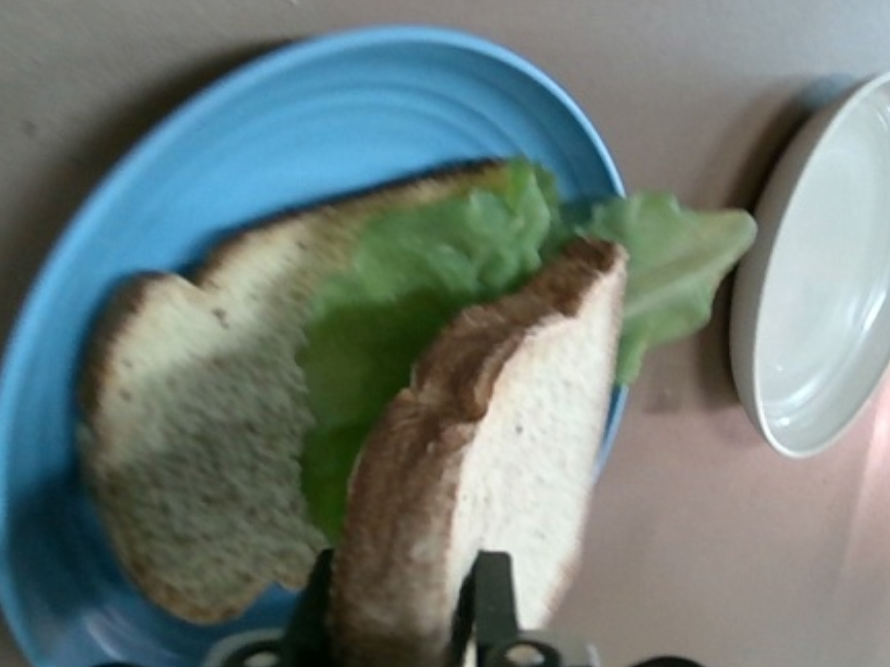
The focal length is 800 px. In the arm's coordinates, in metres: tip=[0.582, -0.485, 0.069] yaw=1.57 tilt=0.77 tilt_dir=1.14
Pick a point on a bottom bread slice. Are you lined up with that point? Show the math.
Bottom bread slice: at (202, 433)
Going straight down, the gripper lands at: (311, 507)
Offset right in the image: about -0.017 m
Offset up in the image: about 0.021 m
Image right, in the arm's axes = (cos(yaw), sin(yaw)) = (cos(1.57), sin(1.57)) = (0.001, 1.000)
Image up, in the arm's axes = (-sin(yaw), cos(yaw)) = (-1.000, 0.001)
Move = offset right * image right + offset up * image up = -0.017 * (0.001, 1.000) + 0.021 * (-1.000, 0.001) = (-0.021, -0.017) m
Goal = tip + move = (0.582, -0.485) + (-0.021, -0.017) = (0.561, -0.502) m
Length of the move = sqrt((-0.021)^2 + (-0.017)^2) = 0.027 m
Lined up (within 0.02 m)? 0.027 >= 0.02, so no
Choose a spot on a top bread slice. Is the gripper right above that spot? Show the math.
Top bread slice: at (493, 472)
Going straight down, the gripper lands at: (311, 507)
Offset right in the image: about 0.015 m
Offset up in the image: about 0.027 m
Image right, in the arm's axes = (cos(yaw), sin(yaw)) = (cos(1.57), sin(1.57)) = (0.001, 1.000)
Image up, in the arm's axes = (-sin(yaw), cos(yaw)) = (-1.000, 0.001)
Move = offset right * image right + offset up * image up = 0.015 * (0.001, 1.000) + 0.027 * (-1.000, 0.001) = (-0.027, 0.015) m
Goal = tip + move = (0.582, -0.485) + (-0.027, 0.015) = (0.555, -0.470) m
Length of the move = sqrt((-0.027)^2 + 0.015^2) = 0.031 m
Lined up (within 0.02 m)? 0.031 >= 0.02, so no
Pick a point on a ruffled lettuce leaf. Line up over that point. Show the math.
Ruffled lettuce leaf: at (419, 295)
Going straight down, the gripper lands at: (311, 507)
Offset right in the image: about 0.035 m
Offset up in the image: about 0.045 m
Image right, in the arm's axes = (cos(yaw), sin(yaw)) = (cos(1.57), sin(1.57)) = (0.001, 1.000)
Image up, in the arm's axes = (-sin(yaw), cos(yaw)) = (-1.000, 0.001)
Move = offset right * image right + offset up * image up = 0.035 * (0.001, 1.000) + 0.045 * (-1.000, 0.001) = (-0.045, 0.035) m
Goal = tip + move = (0.582, -0.485) + (-0.045, 0.035) = (0.537, -0.450) m
Length of the move = sqrt((-0.045)^2 + 0.035^2) = 0.057 m
Lined up to begin with (within 0.02 m)? 0.057 >= 0.02, so no
